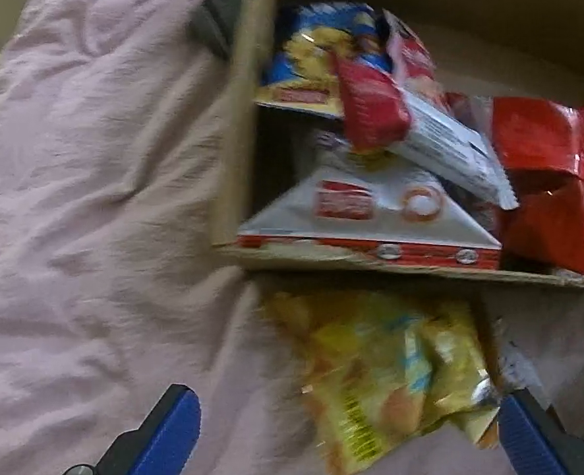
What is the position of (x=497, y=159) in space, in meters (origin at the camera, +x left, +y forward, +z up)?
(-0.096, 0.175, 0.039)

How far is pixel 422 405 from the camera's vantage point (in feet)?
0.43

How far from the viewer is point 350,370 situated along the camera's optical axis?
14.5cm

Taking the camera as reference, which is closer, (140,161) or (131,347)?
(131,347)

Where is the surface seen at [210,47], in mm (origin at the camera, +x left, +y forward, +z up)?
(61, 266, 136)

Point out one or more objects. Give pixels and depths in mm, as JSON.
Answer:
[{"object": "yellow snack bag", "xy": [391, 379], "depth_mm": 134}, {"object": "pink bedspread", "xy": [81, 253], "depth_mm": 186}, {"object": "red packet", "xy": [555, 175], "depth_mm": 161}]

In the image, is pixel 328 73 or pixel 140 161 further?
pixel 140 161

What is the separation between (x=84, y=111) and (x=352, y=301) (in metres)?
0.22

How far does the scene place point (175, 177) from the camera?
0.22 metres

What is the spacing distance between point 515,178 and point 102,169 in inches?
8.94

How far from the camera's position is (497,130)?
18.1cm

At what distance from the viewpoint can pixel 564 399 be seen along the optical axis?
17.4cm

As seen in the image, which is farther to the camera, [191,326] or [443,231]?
[191,326]

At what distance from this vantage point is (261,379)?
0.561ft

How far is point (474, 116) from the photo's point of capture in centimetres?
19.5

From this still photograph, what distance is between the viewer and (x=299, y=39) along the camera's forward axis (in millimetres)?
197

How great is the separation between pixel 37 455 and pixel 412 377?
0.18 m

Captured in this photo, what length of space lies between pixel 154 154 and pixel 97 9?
0.581ft
